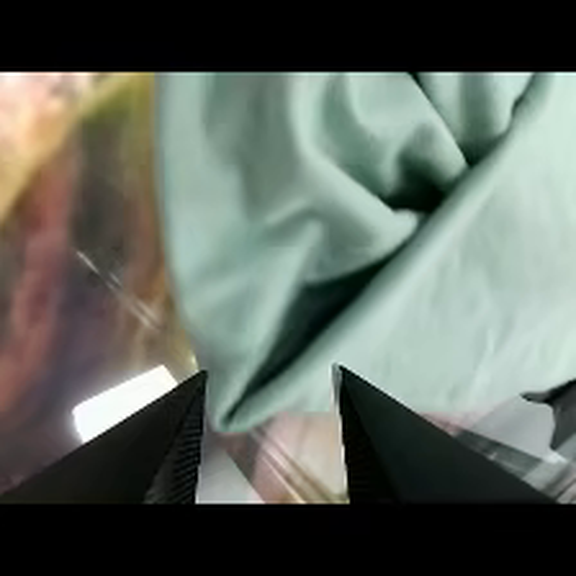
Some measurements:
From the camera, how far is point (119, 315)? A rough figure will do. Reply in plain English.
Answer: In camera coordinates, point (119, 315) has a depth of 24 cm.
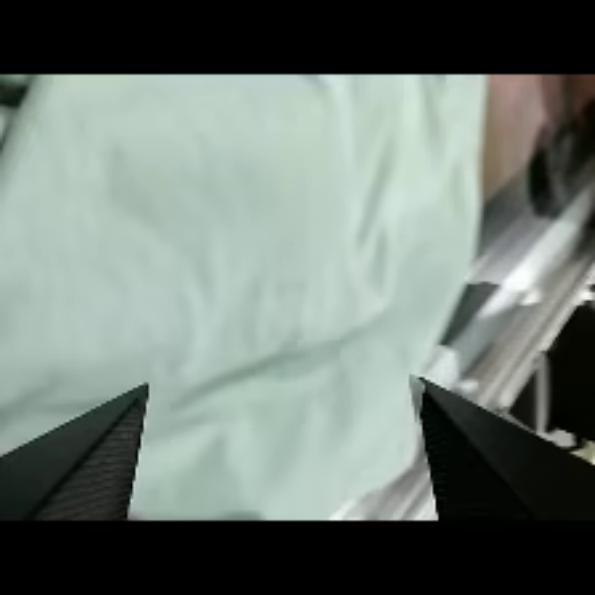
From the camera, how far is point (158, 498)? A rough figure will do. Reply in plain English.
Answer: In camera coordinates, point (158, 498) has a depth of 34 cm.
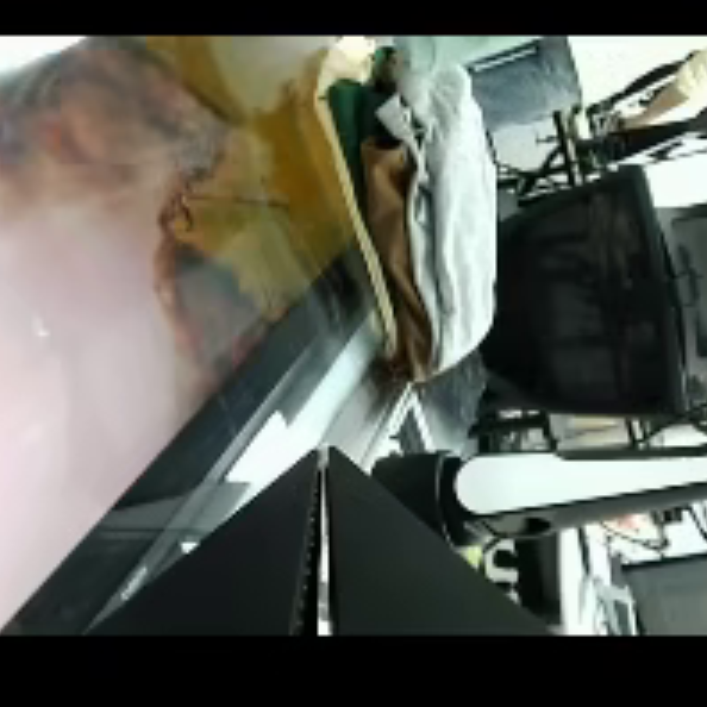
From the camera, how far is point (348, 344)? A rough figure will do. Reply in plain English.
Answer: In camera coordinates, point (348, 344) has a depth of 90 cm.
